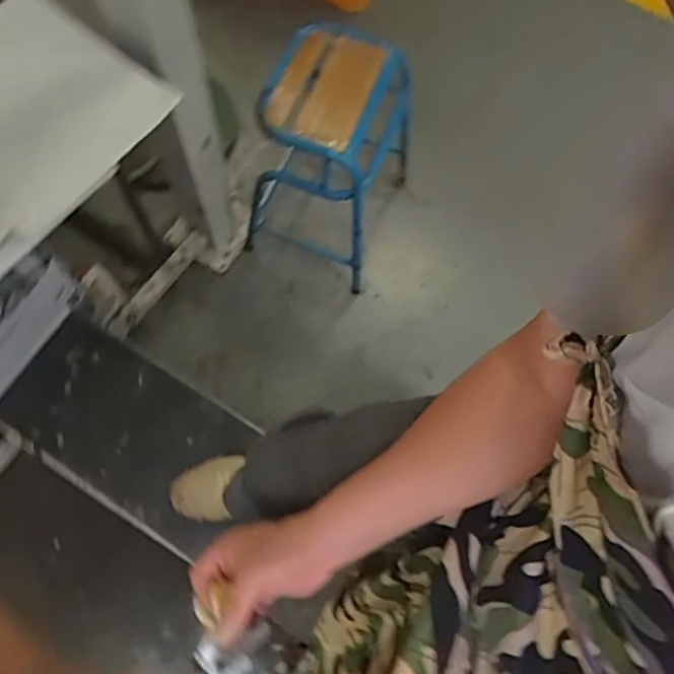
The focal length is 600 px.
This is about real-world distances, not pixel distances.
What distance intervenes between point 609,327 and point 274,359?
0.785m

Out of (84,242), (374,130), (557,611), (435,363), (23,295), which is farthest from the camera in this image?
(435,363)

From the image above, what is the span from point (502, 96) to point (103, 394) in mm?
1405

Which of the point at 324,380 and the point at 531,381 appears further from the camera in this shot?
the point at 324,380

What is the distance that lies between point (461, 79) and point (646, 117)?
57.8 centimetres

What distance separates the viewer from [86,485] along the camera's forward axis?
3.522 ft

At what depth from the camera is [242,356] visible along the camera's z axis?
1431mm

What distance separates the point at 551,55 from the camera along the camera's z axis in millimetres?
1773

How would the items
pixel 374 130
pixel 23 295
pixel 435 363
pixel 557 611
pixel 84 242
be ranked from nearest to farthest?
pixel 557 611 → pixel 23 295 → pixel 374 130 → pixel 84 242 → pixel 435 363

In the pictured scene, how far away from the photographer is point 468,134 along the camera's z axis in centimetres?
175.2

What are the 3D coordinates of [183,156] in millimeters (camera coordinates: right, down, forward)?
(-314, -368, 1219)

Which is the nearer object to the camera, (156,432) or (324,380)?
(156,432)

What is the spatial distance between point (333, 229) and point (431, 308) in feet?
1.151

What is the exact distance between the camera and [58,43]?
774 mm

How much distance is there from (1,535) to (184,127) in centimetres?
90.5

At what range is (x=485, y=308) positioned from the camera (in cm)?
171.4

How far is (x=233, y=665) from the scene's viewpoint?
1.621 feet

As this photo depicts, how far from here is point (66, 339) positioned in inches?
45.52

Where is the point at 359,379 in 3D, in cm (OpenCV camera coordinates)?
(6.1, 11.2, 158.1)

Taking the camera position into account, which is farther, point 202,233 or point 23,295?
point 202,233

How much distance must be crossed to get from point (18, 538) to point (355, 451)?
3.315 ft

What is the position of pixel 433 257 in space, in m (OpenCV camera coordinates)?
(0.266, -0.219, 1.639)

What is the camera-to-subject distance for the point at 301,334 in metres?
1.477
